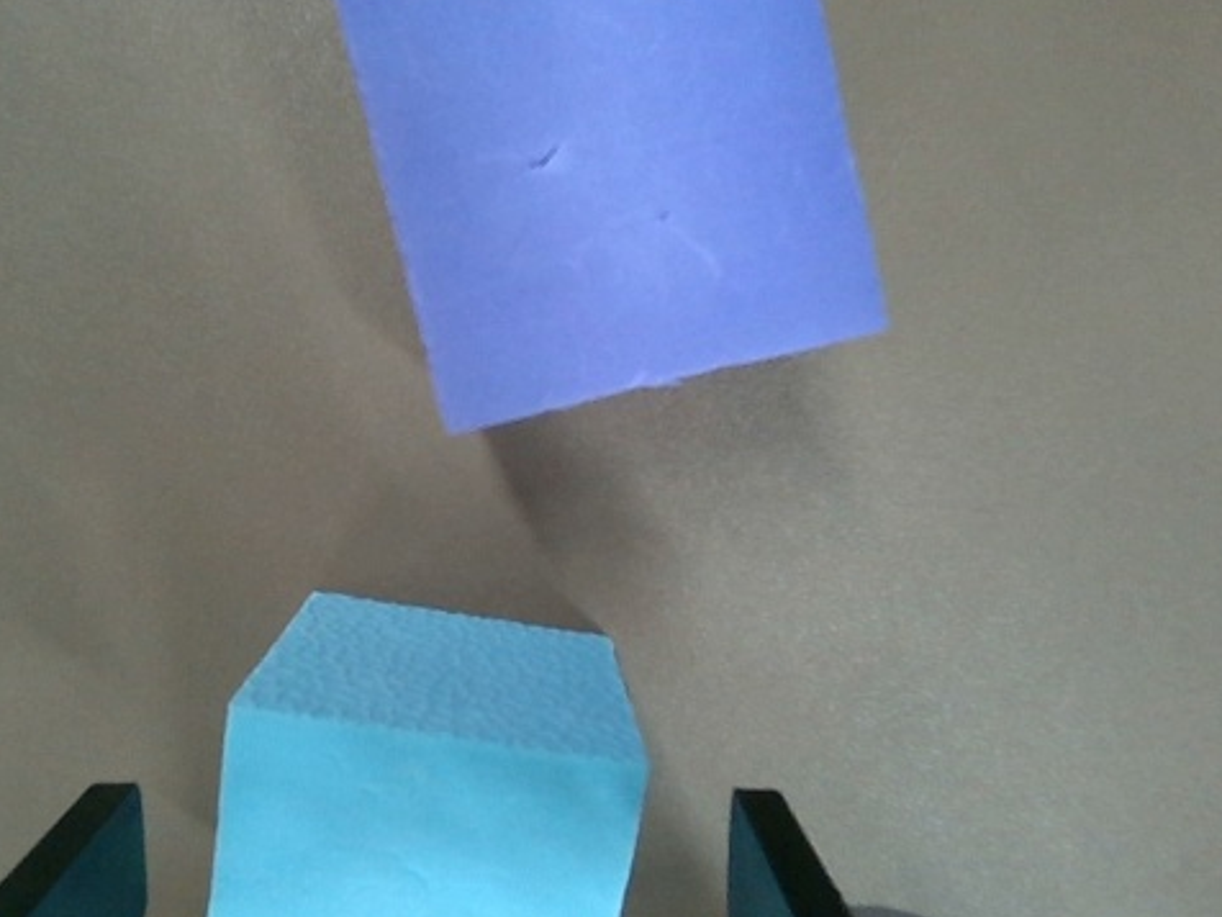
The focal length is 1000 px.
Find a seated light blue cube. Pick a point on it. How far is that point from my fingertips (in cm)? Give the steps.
Where the fingertips would meet: at (435, 844), depth ≈ 16.4 cm
Seated light blue cube: at (435, 771), depth ≈ 14.1 cm
Forward = object depth - fingertip depth = 14.1 - 16.4 = -2.3 cm
Right of the fingertips ≈ 0.1 cm
Down from the fingertips ≈ -1.9 cm
Total distance = √(forward² + right² + down²) = √((-2.3)² + 0.1² + (-1.9)²) = 3.0 cm
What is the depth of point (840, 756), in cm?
20.0
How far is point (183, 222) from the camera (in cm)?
18.7
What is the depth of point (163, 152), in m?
0.18
